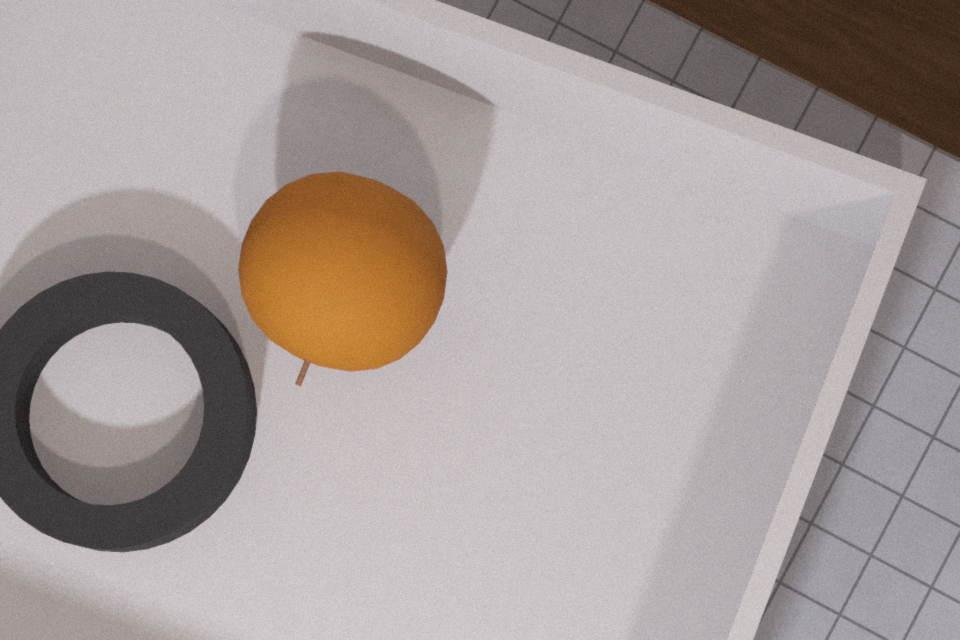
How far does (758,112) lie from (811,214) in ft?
0.179

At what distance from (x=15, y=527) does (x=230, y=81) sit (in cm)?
20.1

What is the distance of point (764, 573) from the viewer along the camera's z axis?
3.153 feet

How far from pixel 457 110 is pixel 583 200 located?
0.209ft

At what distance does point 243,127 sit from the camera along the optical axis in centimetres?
111.9

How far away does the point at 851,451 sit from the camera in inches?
42.68

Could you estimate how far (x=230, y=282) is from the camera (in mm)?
1110

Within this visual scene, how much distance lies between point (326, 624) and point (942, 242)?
289mm

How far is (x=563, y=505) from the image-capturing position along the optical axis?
3.566 feet

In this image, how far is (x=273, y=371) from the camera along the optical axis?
1.104 meters

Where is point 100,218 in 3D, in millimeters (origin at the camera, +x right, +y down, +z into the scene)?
(-155, -41, 1118)

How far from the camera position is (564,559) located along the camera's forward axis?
1.084 metres

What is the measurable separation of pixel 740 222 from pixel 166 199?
0.767 ft

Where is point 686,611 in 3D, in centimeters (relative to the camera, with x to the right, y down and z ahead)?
(8.1, 11.5, 107.7)

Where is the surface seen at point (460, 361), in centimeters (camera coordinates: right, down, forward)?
(-0.8, 1.7, 109.8)

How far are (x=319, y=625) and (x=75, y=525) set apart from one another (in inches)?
4.11

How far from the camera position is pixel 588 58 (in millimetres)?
992

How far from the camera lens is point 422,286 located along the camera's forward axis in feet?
3.414
